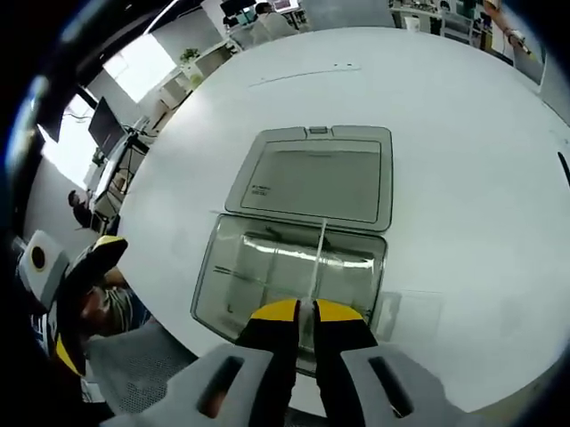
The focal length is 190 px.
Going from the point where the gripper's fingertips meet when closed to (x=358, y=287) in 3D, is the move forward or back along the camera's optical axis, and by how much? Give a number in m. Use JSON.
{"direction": "forward", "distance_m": 0.032}

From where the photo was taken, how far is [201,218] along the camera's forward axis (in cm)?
25.9

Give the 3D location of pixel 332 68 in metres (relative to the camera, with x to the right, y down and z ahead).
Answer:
(0.075, -0.346, 0.330)

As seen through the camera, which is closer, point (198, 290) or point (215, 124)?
point (198, 290)

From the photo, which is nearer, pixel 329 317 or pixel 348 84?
pixel 329 317

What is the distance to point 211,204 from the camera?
0.864 ft

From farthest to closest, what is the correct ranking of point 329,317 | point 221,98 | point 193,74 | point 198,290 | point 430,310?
point 193,74 > point 221,98 > point 198,290 > point 430,310 > point 329,317

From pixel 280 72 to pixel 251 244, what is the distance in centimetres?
45.7

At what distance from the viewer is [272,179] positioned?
8.07 inches

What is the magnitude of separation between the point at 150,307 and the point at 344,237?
0.35 metres

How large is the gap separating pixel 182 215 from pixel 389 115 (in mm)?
373

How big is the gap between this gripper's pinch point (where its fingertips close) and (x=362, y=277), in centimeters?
5.9

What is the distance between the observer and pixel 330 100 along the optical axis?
0.28 meters

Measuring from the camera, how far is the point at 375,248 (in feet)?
0.46

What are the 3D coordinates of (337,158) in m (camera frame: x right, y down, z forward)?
(0.042, -0.065, 0.200)

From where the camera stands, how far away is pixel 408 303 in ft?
0.46

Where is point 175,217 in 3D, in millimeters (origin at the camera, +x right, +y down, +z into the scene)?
(-224, 0, 285)

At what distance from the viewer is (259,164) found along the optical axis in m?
0.22

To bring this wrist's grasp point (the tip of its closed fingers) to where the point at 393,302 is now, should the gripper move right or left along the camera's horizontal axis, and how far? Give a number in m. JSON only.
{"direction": "right", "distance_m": 0.055}

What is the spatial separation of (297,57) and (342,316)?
63.9cm

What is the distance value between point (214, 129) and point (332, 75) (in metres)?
0.29

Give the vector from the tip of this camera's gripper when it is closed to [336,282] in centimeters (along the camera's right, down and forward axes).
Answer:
(2.3, 0.6, 4.1)

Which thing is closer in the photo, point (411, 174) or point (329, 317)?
point (329, 317)

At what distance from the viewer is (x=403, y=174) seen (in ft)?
0.62

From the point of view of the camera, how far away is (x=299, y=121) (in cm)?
27.4

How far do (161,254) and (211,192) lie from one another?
15.1cm

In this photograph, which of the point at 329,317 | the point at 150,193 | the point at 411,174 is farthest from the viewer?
the point at 150,193
